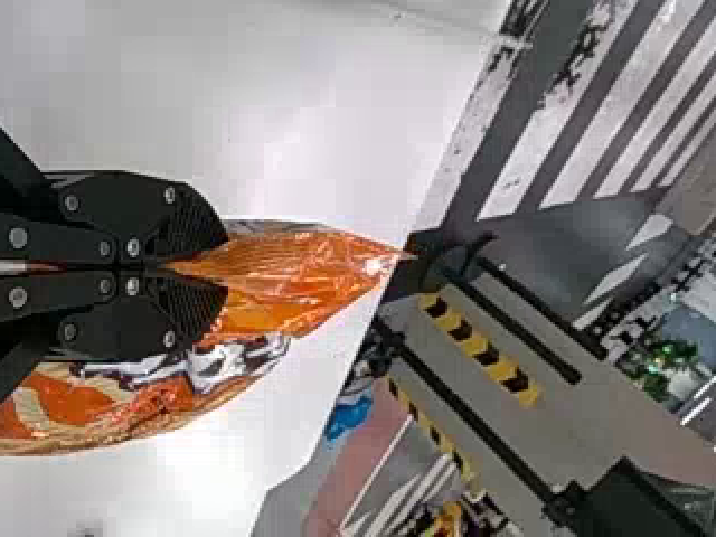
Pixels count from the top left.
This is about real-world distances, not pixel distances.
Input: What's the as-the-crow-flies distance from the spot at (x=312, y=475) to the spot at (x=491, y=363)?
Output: 1.70 m
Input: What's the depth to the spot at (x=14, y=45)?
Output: 0.24 m
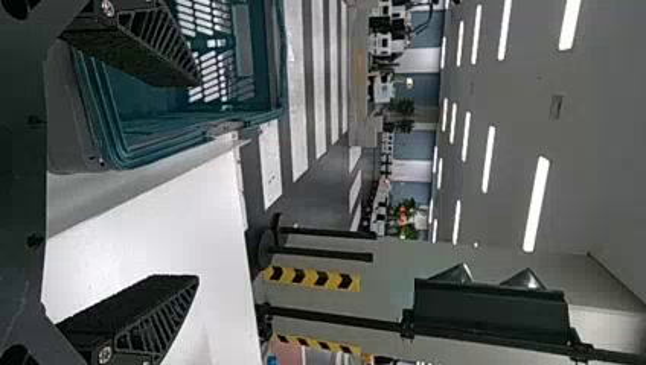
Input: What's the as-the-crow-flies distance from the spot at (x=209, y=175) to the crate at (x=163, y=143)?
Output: 0.34 m
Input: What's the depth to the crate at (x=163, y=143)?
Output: 0.23 m
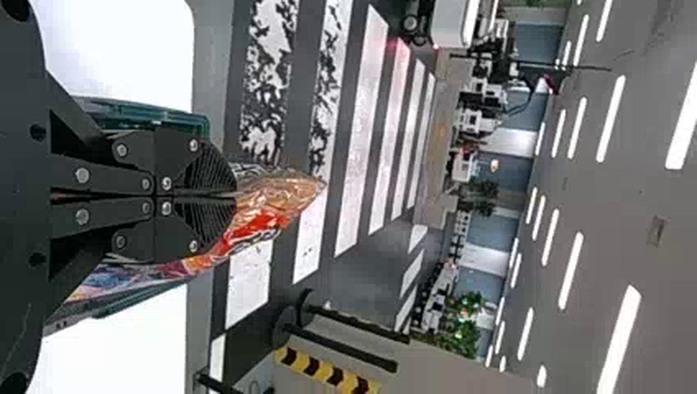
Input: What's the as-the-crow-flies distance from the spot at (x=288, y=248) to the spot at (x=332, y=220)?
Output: 0.70 m
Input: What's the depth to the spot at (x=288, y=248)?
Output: 2.51 m
